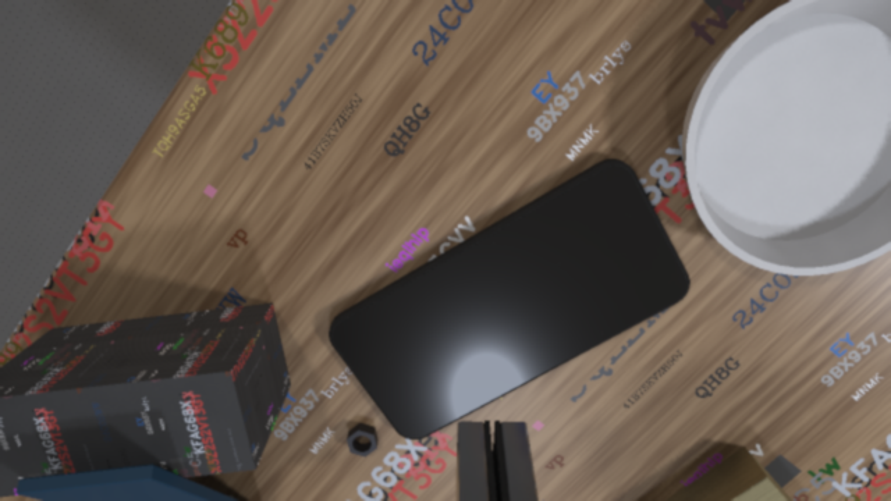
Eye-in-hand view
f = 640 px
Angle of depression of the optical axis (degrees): 71
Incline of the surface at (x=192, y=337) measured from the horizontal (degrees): 90
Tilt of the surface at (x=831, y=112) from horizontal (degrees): 0
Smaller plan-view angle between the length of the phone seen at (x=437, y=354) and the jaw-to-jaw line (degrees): 32
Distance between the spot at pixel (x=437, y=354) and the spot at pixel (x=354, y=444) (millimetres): 63
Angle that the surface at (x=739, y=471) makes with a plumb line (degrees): 0
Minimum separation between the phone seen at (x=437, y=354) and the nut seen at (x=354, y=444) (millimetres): 10
